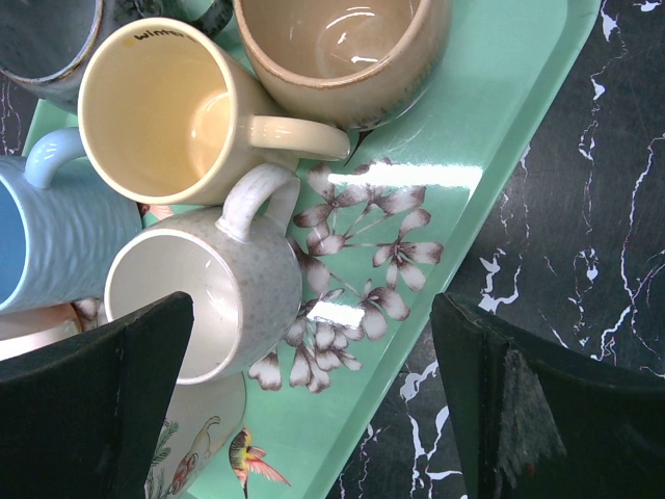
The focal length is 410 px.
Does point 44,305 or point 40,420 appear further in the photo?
point 44,305

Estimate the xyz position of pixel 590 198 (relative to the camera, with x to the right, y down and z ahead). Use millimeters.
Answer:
(149, -32, 235)

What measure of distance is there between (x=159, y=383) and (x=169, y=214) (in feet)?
0.639

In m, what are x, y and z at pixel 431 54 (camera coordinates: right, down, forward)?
(0.043, -0.087, 0.179)

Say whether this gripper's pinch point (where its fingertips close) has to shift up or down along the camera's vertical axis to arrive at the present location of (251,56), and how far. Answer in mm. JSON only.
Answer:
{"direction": "up", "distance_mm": 102}

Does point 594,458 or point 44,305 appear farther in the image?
point 44,305

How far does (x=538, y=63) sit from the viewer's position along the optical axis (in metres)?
0.230

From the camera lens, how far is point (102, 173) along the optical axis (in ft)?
0.616

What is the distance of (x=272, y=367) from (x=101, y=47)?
8.31 inches

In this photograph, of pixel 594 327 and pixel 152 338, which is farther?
pixel 594 327

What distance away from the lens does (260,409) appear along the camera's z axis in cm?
29.3

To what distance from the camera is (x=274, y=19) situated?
0.646ft

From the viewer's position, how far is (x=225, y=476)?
1.005ft

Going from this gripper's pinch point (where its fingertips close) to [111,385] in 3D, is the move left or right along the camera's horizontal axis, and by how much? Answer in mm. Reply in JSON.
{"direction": "left", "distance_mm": 42}

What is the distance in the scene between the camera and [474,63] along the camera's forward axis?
0.777 ft

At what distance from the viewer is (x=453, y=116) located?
243 mm

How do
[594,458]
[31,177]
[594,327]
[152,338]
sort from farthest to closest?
[594,327]
[31,177]
[152,338]
[594,458]

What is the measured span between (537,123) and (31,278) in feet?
0.945

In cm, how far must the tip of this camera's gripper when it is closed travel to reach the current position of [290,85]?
9.2

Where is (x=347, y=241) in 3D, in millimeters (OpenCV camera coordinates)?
(9, -8, 265)

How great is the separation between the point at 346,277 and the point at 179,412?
0.125 metres

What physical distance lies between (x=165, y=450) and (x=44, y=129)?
0.806 ft

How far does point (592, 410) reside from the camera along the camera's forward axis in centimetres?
6.1

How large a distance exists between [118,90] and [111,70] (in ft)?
0.037

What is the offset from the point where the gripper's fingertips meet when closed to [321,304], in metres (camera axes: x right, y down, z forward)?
(0.000, 0.017, 0.124)

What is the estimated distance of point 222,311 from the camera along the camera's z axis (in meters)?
0.277

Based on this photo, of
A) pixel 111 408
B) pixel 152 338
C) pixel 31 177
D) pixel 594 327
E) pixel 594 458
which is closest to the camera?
pixel 594 458
